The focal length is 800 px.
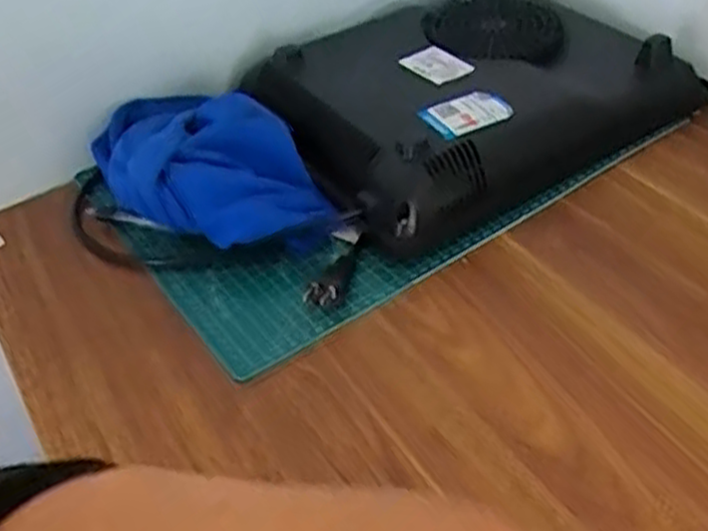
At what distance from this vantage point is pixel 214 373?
504 millimetres

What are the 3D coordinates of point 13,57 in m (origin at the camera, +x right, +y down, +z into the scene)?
(-0.234, -0.143, 0.556)

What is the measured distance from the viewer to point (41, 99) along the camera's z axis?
0.655 meters

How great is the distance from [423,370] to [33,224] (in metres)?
0.347

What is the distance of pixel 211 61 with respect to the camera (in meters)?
0.776

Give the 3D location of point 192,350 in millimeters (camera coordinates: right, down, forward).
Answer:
(-103, 54, 513)

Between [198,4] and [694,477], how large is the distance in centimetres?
53.3

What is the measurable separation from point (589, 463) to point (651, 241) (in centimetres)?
20.4

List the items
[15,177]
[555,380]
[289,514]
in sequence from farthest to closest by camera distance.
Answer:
1. [15,177]
2. [555,380]
3. [289,514]

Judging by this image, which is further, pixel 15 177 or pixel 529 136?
pixel 15 177

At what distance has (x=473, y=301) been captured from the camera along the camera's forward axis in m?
0.536

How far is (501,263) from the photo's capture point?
0.562m

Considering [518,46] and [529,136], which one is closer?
[529,136]

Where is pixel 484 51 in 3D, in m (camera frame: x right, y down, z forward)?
(0.114, -0.188, 0.695)

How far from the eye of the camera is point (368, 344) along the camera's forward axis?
0.521 metres

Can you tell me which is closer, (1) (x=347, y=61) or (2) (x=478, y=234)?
(2) (x=478, y=234)

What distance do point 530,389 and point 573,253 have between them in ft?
0.430

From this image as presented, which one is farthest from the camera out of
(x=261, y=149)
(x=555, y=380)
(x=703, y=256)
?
(x=261, y=149)

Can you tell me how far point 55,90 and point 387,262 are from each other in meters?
0.307

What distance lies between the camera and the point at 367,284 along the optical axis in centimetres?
56.0

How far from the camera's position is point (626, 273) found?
1.778ft

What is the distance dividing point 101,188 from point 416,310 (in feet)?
1.007

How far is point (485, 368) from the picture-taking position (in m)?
0.492
